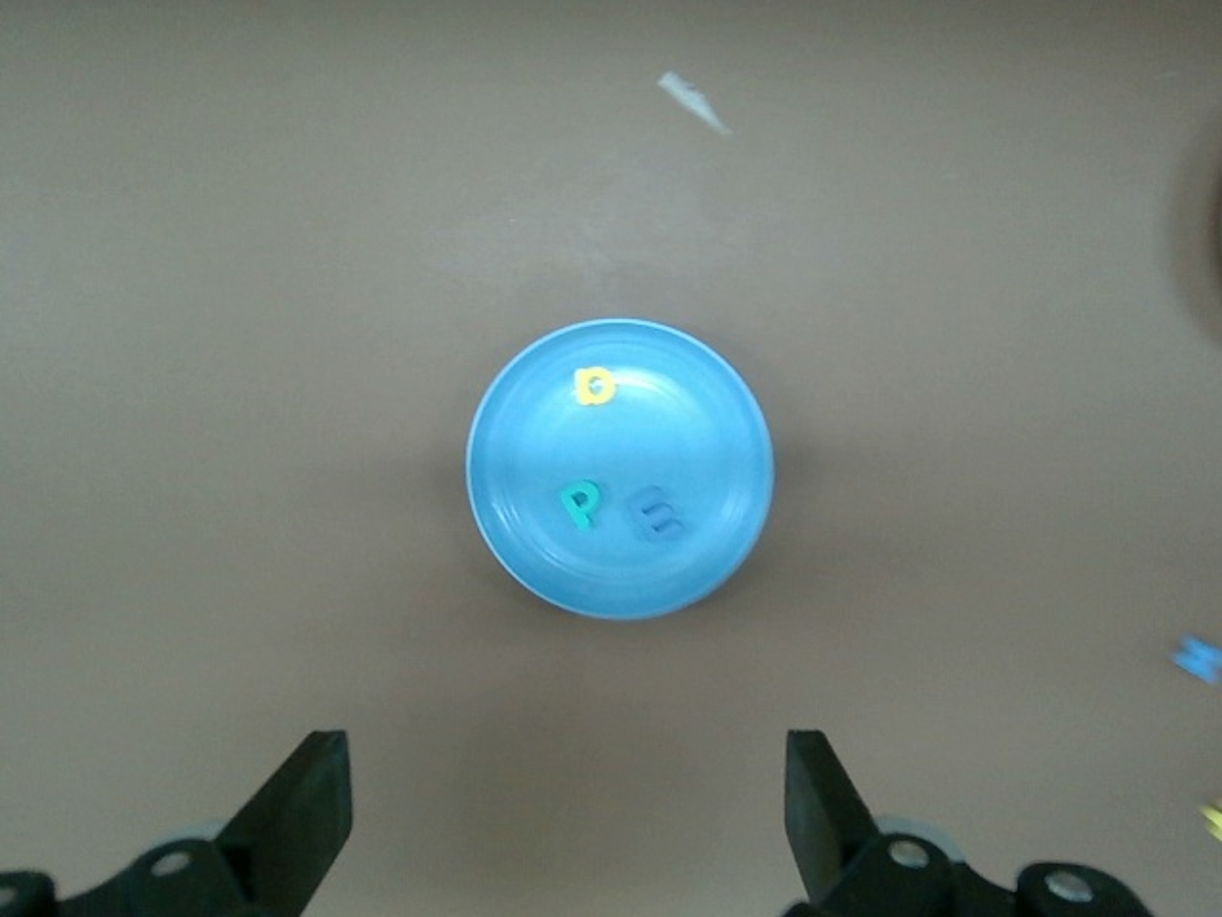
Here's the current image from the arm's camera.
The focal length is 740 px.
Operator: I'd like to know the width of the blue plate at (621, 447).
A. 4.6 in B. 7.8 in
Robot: B
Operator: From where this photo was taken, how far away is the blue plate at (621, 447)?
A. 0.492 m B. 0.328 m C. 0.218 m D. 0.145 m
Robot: A
